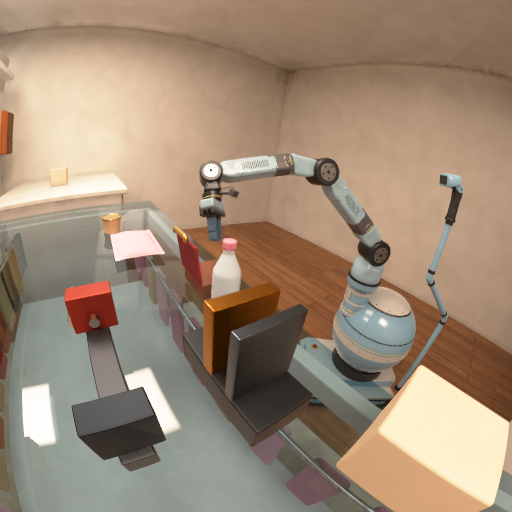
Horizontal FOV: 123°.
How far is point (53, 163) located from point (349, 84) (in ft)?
14.60

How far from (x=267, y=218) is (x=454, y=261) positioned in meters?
3.62

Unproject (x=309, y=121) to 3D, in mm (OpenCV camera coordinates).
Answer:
(938, -2359, 3664)

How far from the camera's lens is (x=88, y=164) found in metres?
2.52

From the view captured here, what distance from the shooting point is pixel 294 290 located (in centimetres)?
259.5

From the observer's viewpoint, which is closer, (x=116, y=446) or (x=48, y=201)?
(x=116, y=446)

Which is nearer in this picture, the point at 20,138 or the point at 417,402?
the point at 417,402

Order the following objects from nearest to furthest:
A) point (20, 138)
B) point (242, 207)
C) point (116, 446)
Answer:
point (116, 446)
point (20, 138)
point (242, 207)

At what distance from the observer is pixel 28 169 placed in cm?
195.8

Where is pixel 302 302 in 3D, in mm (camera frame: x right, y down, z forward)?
(478, 478, 2396)

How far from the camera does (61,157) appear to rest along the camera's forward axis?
2.22 m

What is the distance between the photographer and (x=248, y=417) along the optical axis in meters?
0.31

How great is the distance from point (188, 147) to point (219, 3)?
7.222 feet

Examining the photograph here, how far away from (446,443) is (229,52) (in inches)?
180.01

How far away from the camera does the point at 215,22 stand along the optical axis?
6.616 ft

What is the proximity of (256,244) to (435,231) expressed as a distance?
2609 mm

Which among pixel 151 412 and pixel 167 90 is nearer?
pixel 151 412

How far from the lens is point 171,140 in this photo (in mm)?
3125

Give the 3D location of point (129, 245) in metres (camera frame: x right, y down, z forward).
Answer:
(-0.505, -0.042, 0.862)

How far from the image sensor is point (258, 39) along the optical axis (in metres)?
2.48

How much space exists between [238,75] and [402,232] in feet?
11.72

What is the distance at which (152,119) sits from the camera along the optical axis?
9.196 ft

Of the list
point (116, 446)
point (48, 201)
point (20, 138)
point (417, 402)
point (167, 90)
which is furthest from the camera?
point (167, 90)
